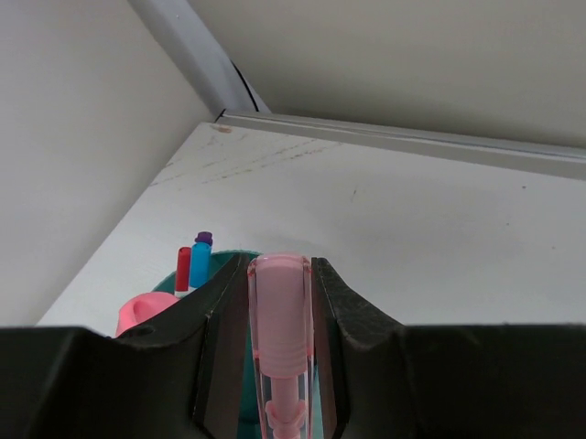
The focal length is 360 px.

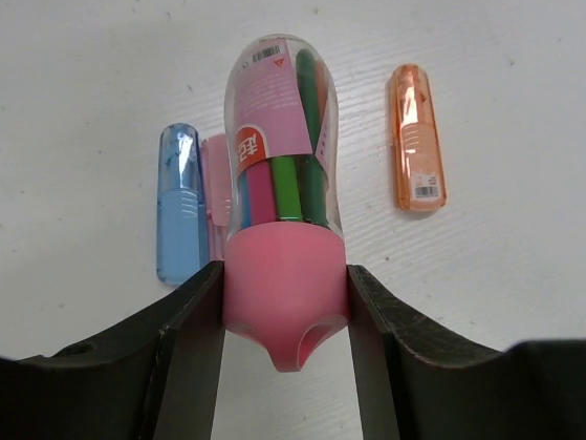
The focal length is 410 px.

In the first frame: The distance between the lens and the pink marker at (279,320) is fourteen centimetres.
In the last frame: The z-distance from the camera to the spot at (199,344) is ten centimetres.
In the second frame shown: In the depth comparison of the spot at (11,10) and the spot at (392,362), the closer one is the spot at (392,362).
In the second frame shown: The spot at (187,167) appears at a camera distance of twenty-two centimetres.
